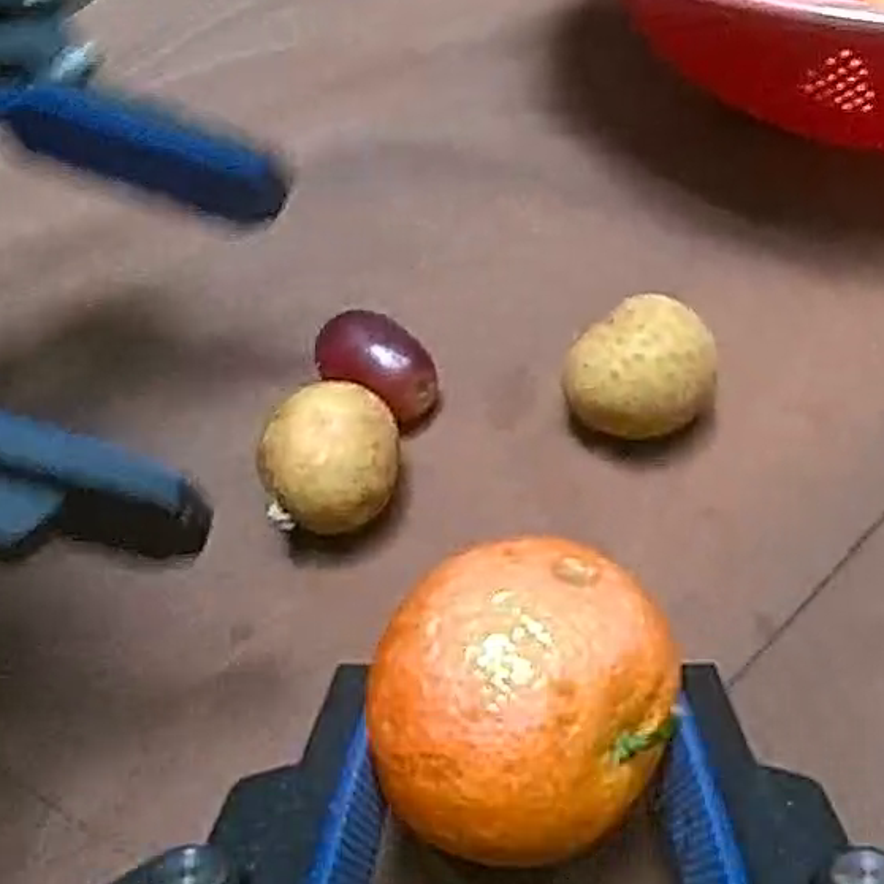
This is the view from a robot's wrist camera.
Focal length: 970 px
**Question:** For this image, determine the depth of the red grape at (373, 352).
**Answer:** 18.0 centimeters

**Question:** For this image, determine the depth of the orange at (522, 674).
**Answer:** 10.6 centimeters

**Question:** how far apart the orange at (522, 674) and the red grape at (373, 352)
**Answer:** 9.0 centimeters

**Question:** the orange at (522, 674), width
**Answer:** 3.6 centimeters

